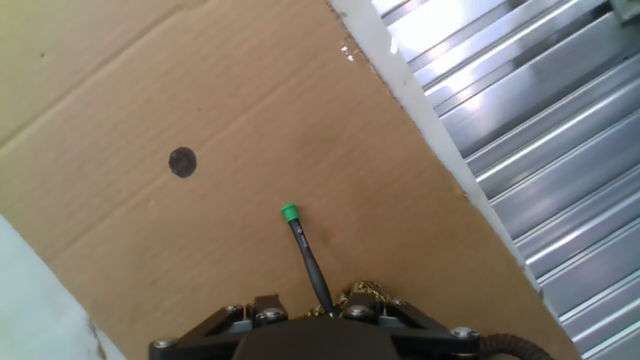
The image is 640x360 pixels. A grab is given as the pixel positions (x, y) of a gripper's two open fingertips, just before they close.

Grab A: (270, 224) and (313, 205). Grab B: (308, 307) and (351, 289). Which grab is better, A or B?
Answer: A

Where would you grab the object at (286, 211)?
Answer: [[289, 258], [326, 242]]

